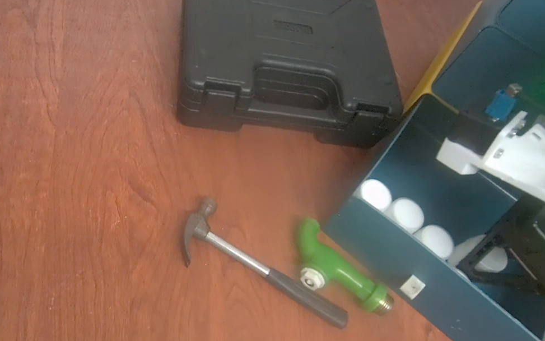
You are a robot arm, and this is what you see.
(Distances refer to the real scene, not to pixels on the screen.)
Measured point to point, the spot at (x=269, y=139) and the spot at (x=509, y=136) are 207 mm apart.
The distance from the camera to the spot at (x=322, y=46) is 436 mm.
Of the spot at (x=122, y=275) and the spot at (x=348, y=38), the lower depth value goes to the spot at (x=122, y=275).
The z-distance from the camera to the spot at (x=269, y=139) is 433 mm.
